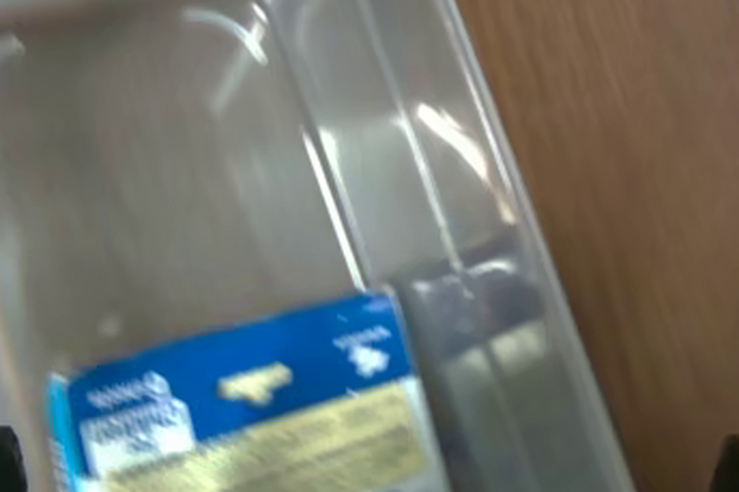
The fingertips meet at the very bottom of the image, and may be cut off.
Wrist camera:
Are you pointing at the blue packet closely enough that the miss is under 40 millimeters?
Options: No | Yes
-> No
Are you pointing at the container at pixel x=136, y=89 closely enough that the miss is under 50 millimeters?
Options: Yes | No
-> No
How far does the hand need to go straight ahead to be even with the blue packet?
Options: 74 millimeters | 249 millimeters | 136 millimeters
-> 74 millimeters
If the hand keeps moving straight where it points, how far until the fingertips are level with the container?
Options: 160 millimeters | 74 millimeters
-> 160 millimeters
